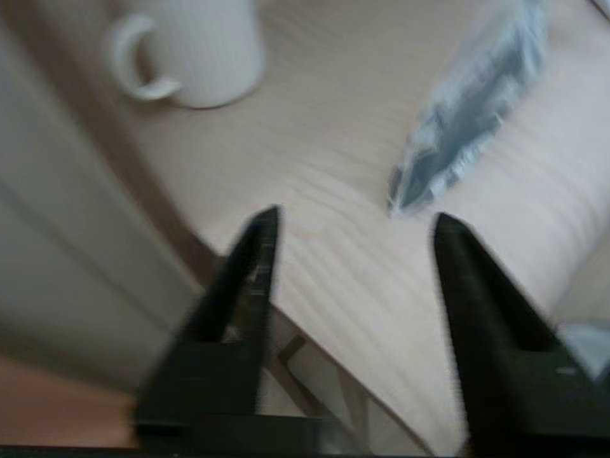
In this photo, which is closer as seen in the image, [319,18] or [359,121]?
[359,121]

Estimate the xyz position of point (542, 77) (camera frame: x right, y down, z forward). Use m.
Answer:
(0.183, -0.116, 0.309)

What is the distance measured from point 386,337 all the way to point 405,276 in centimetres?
3.8

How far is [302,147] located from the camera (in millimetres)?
301

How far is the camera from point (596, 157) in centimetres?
26.4

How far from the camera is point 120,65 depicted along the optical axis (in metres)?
0.281

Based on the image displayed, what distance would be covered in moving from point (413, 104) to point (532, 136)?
0.286 feet

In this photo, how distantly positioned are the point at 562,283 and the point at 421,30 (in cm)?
24.7

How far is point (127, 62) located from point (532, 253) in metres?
0.287

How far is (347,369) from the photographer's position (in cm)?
21.4

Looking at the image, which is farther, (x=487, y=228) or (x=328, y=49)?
(x=328, y=49)

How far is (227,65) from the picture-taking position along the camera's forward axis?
1.036 ft

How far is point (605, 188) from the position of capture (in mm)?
254

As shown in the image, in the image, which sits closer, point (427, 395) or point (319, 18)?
point (427, 395)

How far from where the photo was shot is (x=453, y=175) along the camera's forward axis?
0.264 metres

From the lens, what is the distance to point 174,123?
336 mm

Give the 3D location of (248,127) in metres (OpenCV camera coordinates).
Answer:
(-0.043, -0.078, 0.321)

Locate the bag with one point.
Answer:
(467, 114)
